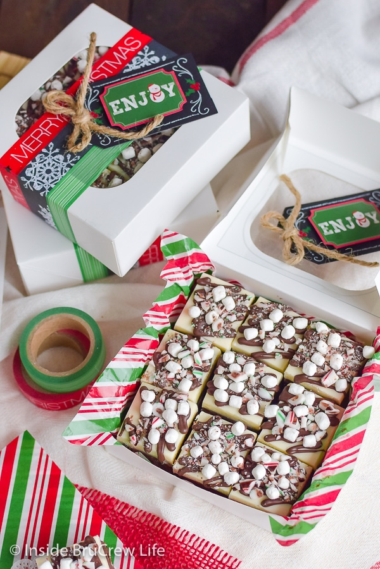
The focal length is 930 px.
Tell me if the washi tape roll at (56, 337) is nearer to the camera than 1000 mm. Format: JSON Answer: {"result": true}
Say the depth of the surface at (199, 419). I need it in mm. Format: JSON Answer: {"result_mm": 625}
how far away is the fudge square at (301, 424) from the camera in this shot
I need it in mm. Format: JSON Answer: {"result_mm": 615}
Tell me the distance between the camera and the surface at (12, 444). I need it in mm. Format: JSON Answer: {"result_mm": 673}
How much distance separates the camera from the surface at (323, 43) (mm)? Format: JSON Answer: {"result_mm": 759}
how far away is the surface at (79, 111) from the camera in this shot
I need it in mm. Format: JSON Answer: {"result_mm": 665}
